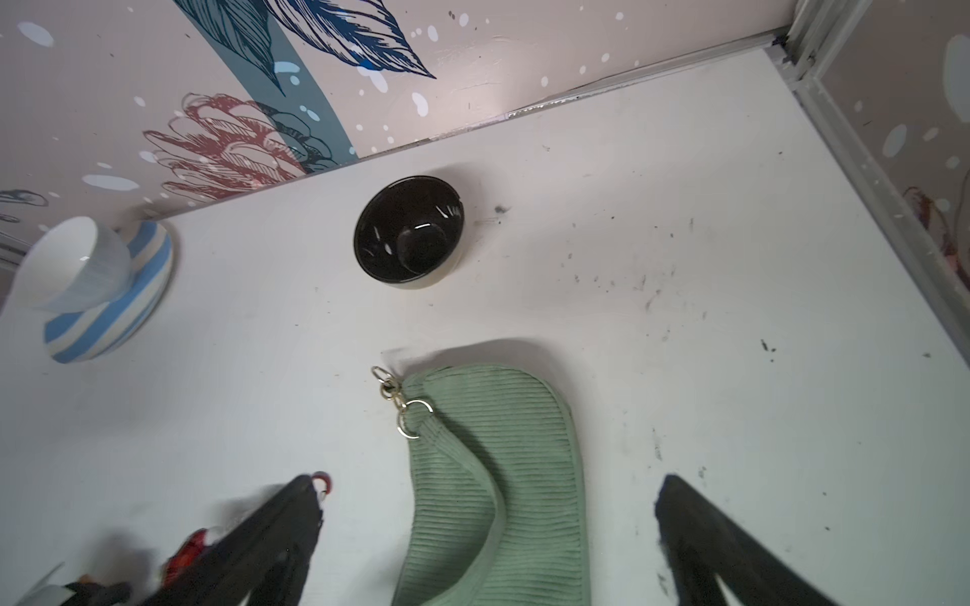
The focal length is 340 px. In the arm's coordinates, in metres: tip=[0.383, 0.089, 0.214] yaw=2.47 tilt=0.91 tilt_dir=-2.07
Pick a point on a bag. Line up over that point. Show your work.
Bag: at (504, 472)
Where the gripper would land: (541, 476)
Error right in the image ≈ -0.030 m
Error up in the image ≈ 0.003 m
Image right, in the arm's axes = (cos(yaw), sin(yaw)) = (cos(2.47), sin(2.47)) = (-0.783, 0.622)
Image up, in the arm's axes = (-sin(yaw), cos(yaw)) = (-0.622, -0.783)
Move = error right · image right + error up · image up = -0.030 · (-0.783, 0.622) + 0.003 · (-0.622, -0.783) = (0.022, -0.021) m
Target = tip + move = (0.383, 0.089) + (0.022, -0.021) = (0.405, 0.068) m
Distance to move = √(0.022² + (-0.021)²) = 0.030 m
Already lined up (within 0.02 m)? 0.030 ≥ 0.02, so no
